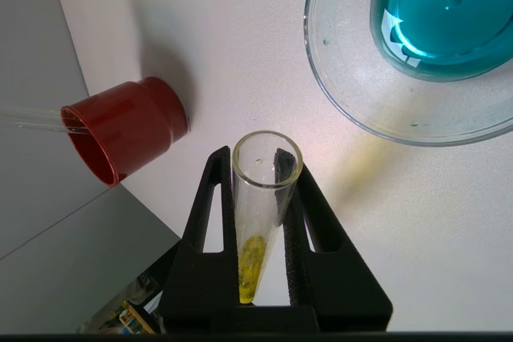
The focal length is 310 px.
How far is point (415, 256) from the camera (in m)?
0.204
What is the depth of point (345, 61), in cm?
14.2
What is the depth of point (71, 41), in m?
0.399
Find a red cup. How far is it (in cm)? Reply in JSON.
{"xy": [131, 117], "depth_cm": 26.5}
